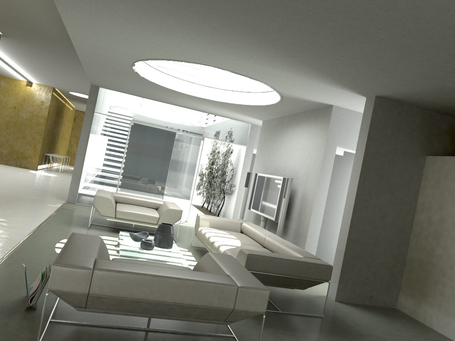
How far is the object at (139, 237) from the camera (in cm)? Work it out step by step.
Edges: (130, 236), (149, 235)
Actual size ≈ 25.5 cm
Apparent size = sqrt((149 - 130)^2 + (236 - 235)^2) = 19 px
Focal length ≈ 390 px
Depth = focal length * actual size / apparent size = 390 * 25.5 / 19 = 523.4 cm
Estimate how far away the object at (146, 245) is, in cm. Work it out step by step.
Edges: (140, 244), (154, 244)
Actual size ≈ 17.9 cm
Apparent size = 154 - 140 = 14 px
Depth = focal length * actual size / apparent size = 390 * 17.9 / 14 = 498.6 cm
